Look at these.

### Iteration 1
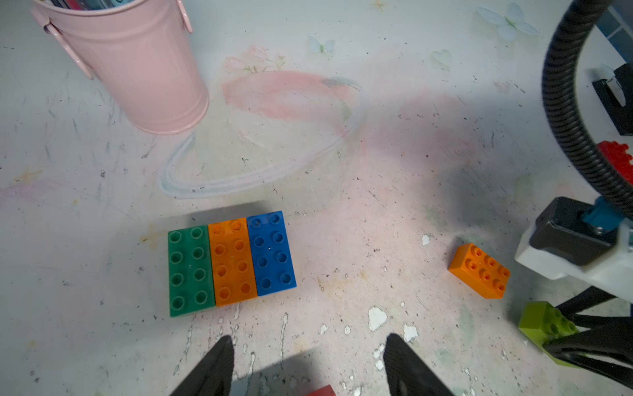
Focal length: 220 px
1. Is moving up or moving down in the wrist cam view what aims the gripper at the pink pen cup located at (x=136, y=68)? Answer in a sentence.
For the fingers to point right at the pink pen cup located at (x=136, y=68), the wrist-cam view says move up.

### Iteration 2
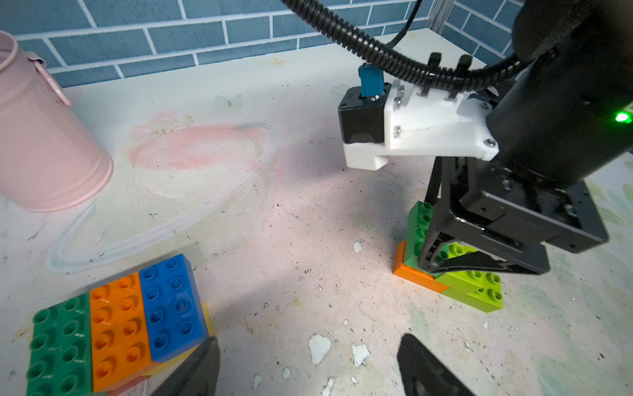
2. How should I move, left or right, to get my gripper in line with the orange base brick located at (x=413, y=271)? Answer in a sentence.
To grasp the orange base brick located at (x=413, y=271), the jaws have to slide right.
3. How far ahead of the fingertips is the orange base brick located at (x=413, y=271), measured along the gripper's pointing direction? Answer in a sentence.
Looking down the gripper's axis, the fingertips are behind the orange base brick located at (x=413, y=271) by 10 centimetres.

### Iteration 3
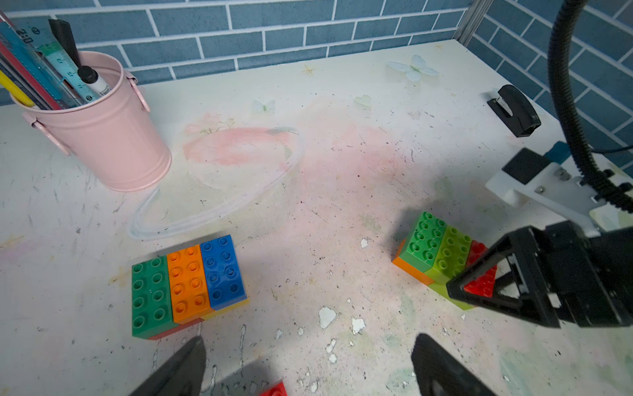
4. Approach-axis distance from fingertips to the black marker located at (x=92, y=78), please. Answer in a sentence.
The remaining forward travel before the fingers are even with the black marker located at (x=92, y=78) is 17 centimetres.
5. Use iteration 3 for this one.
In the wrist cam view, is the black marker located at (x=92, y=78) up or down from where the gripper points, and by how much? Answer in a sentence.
The up/down offset of the black marker located at (x=92, y=78) from the tool axis, in the end effector's frame, is 10 centimetres up.
